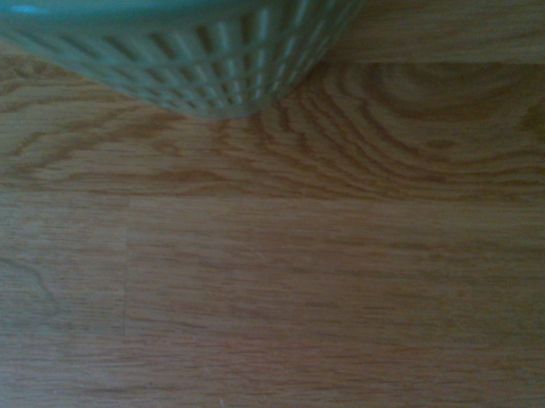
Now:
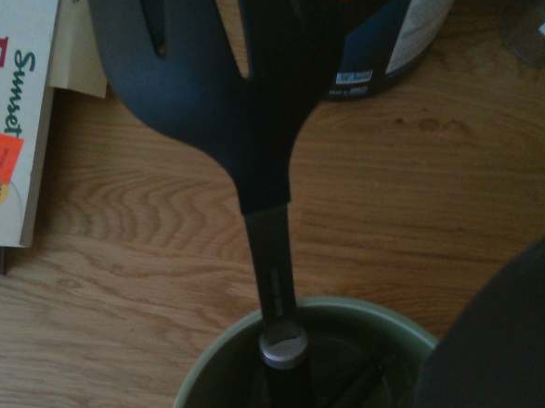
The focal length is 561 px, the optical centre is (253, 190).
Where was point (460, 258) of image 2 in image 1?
out of view
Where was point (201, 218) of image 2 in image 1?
out of view
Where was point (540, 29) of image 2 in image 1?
out of view
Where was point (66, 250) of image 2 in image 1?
out of view
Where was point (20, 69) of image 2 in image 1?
out of view
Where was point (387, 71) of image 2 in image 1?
out of view
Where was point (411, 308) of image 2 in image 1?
out of view
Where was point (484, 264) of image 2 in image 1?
out of view
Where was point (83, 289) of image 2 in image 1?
out of view
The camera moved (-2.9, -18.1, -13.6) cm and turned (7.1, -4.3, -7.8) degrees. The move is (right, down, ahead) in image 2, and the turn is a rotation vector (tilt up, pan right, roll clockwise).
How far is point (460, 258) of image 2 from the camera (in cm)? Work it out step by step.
Same point in image 1: out of view, so can't triangulate
Estimated depth ≈ 34.2 cm
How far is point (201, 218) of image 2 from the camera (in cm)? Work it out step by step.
Same point in image 1: out of view, so can't triangulate
Estimated depth ≈ 35.6 cm
